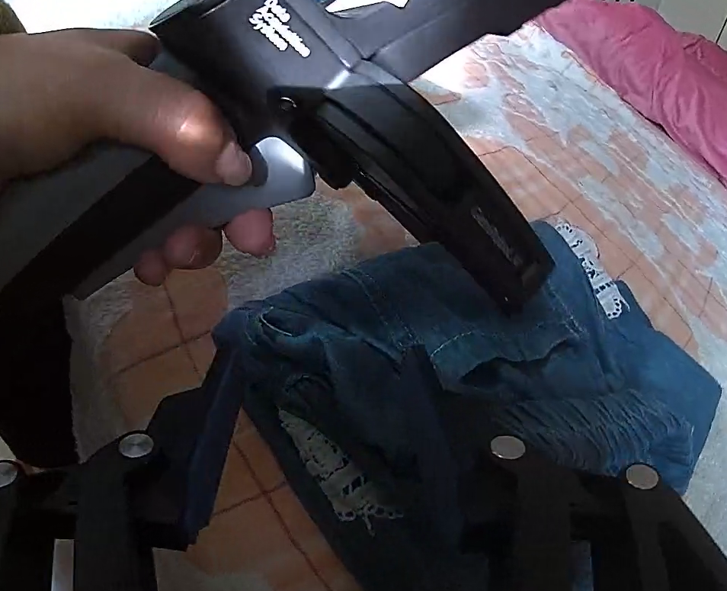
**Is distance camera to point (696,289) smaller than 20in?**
yes

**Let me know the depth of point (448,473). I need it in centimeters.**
Approximately 8.1cm.

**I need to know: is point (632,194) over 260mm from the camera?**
yes

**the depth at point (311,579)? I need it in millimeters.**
That's 153mm.

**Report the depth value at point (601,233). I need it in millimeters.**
347mm from the camera.

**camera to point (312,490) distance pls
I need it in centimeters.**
Looks like 16.3cm.

